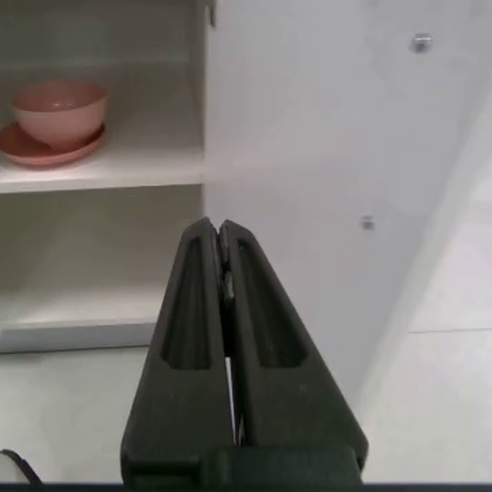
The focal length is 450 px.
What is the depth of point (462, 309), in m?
0.963
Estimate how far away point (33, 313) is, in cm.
80.8
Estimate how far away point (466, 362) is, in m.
0.874
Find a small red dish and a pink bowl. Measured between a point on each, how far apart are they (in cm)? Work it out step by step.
Small red dish: pixel (26, 151), depth ≈ 64.9 cm
Pink bowl: pixel (74, 115), depth ≈ 62.3 cm
Offset across the image ≈ 8.8 cm
Depth offset = 64.9 - 62.3 = 2.6 cm
Straight-line distance = √(offset across the image² + depth offset²) = √(8.8² + 2.6²) = 9.2 cm
